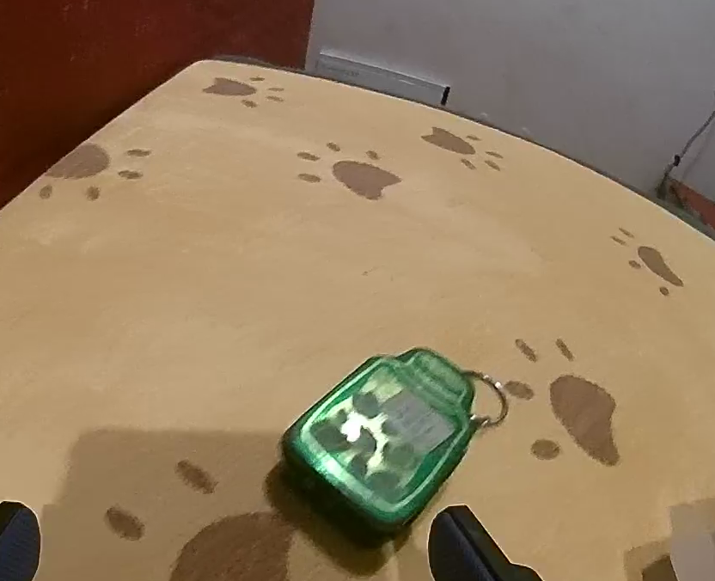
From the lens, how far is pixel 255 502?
139mm

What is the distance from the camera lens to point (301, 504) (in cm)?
14.3

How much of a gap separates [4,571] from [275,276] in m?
0.156

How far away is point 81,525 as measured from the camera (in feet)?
0.382

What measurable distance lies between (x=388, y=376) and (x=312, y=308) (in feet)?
0.176

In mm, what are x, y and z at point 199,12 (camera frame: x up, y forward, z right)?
(281, 461, -138)

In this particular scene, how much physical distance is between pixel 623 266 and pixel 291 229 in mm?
218

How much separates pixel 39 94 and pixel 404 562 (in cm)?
27.5

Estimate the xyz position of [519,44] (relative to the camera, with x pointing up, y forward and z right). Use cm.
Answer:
(74.1, 143.8, 52.1)

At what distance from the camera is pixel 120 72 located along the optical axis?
1.048 ft

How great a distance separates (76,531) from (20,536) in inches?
1.36

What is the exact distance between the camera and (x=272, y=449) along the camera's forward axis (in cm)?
15.4

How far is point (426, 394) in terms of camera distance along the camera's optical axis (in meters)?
0.163

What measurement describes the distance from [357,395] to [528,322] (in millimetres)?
119

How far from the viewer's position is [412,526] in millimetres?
147

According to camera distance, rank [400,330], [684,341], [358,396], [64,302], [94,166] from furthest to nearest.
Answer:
1. [684,341]
2. [94,166]
3. [400,330]
4. [64,302]
5. [358,396]

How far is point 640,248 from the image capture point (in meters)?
0.350

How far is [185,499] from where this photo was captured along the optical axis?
0.133 metres

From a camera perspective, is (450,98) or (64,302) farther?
(450,98)

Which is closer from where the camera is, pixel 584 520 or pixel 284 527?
pixel 284 527

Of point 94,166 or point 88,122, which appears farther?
point 88,122

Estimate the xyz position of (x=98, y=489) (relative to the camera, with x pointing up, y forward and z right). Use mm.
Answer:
(-55, 126, -70)

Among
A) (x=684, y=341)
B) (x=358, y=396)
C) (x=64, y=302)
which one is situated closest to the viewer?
(x=358, y=396)
